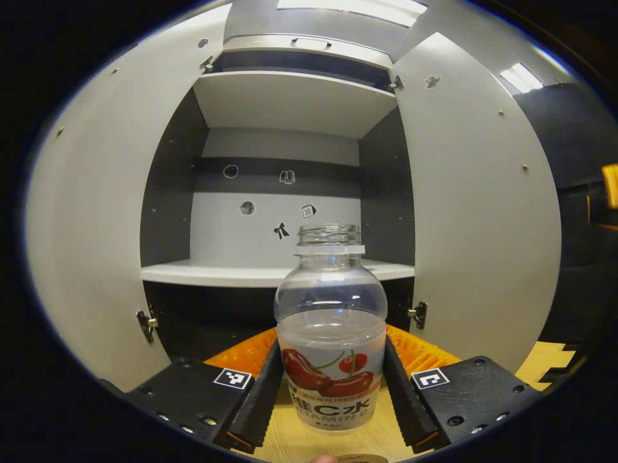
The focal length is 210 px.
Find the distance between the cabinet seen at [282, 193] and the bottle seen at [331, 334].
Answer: Just about 50.4 centimetres.
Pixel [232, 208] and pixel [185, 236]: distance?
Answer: Around 15.0 centimetres.
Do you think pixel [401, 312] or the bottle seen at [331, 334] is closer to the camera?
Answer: Closer: the bottle seen at [331, 334]
